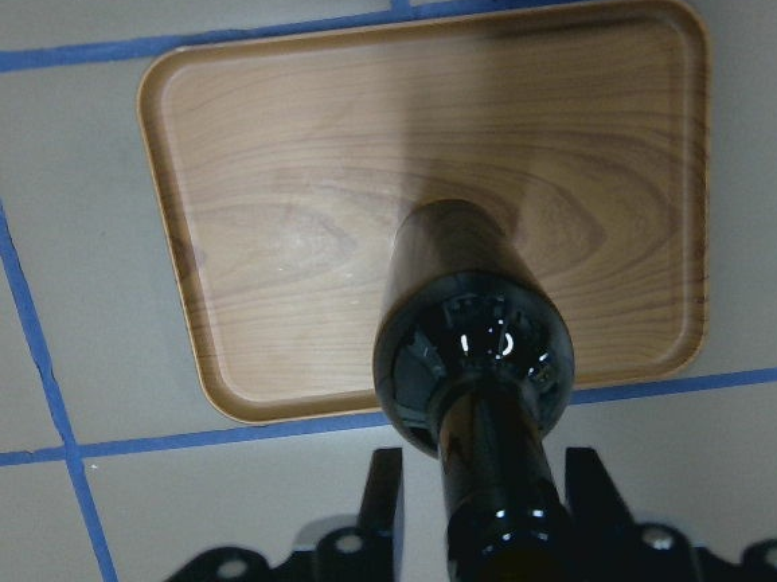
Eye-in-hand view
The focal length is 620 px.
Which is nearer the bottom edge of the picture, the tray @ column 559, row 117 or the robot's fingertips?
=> the robot's fingertips
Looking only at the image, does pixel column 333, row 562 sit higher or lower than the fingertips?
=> lower
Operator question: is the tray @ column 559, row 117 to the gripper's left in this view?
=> no
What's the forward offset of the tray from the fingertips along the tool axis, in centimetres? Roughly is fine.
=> 20
